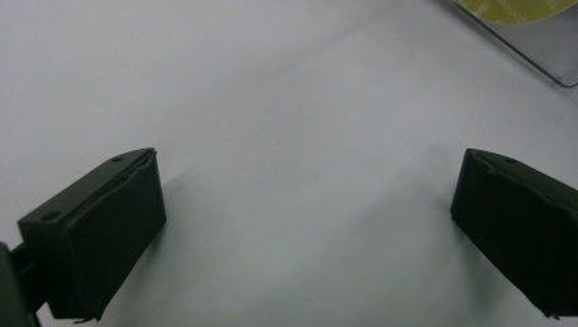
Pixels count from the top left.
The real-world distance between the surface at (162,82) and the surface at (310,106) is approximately 5.9 cm.
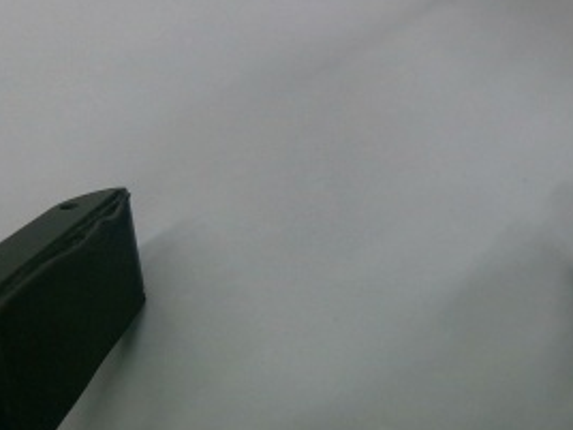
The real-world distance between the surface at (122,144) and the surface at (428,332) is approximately 8.2 cm.
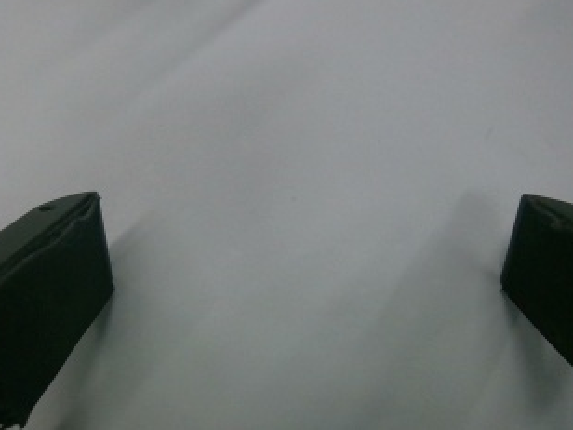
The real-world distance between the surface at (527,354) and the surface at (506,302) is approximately 1.2 cm.
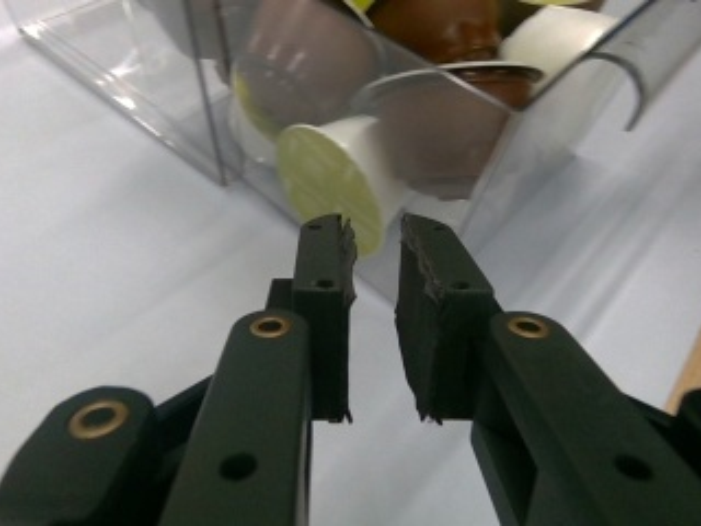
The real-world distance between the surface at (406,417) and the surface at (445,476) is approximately 2.2 cm.
